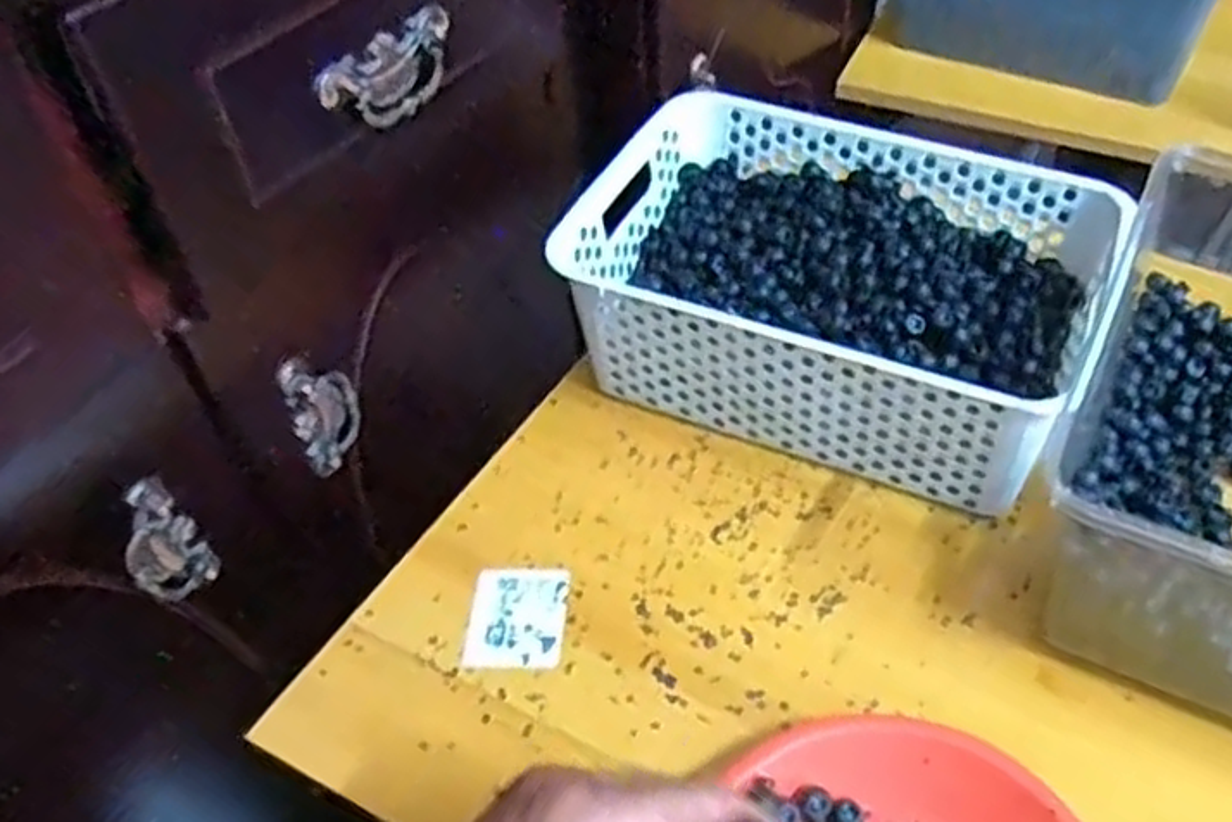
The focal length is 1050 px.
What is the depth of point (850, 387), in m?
0.61
